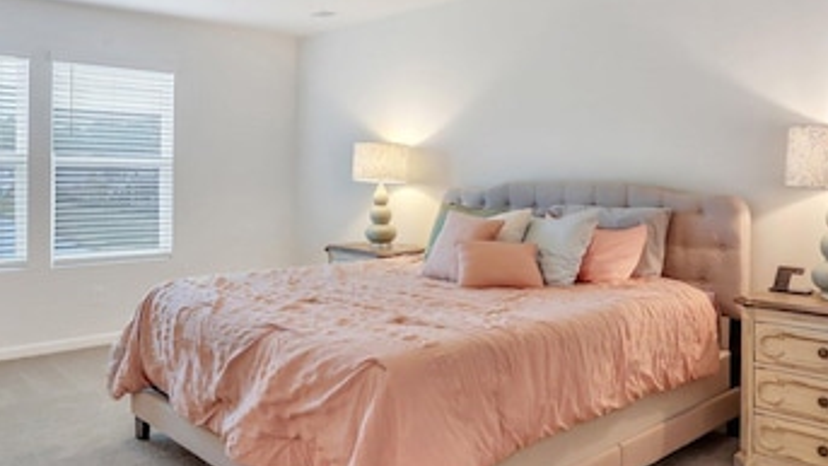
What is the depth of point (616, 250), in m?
3.623
